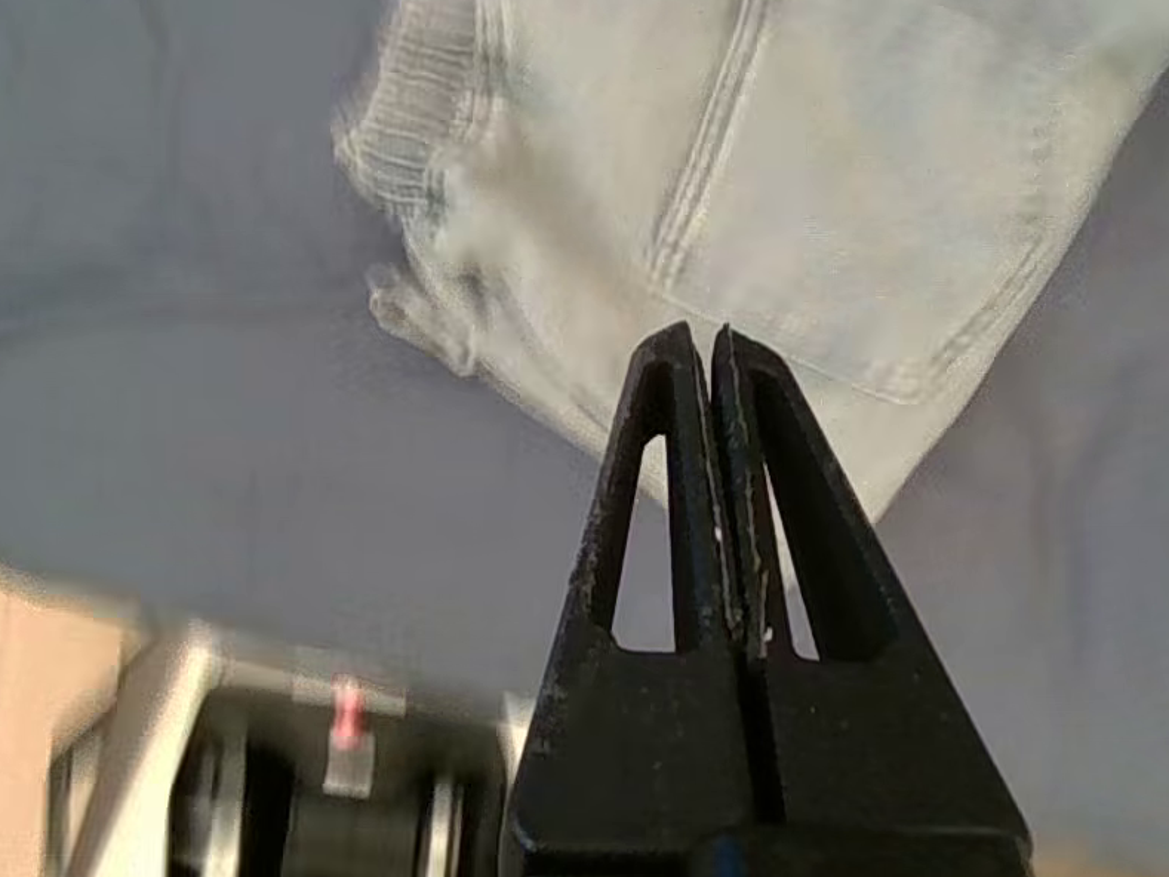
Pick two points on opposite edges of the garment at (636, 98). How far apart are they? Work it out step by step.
Actual size: about 28.5 cm
Endpoints: (388, 30), (1080, 222)
Apparent size = sqrt((1080 - 388)^2 + (222 - 30)^2) = 718 px
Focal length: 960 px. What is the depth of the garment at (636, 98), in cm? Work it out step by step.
Depth = focal length * actual size / apparent size = 960 * 28.5 / 718 = 38.1 cm
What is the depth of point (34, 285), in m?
0.47
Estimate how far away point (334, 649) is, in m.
0.48
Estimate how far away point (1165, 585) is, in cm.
39.1
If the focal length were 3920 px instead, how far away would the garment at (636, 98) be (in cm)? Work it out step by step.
Depth = focal length * actual size / apparent size = 3920 * 28.5 / 718 = 155.6 cm
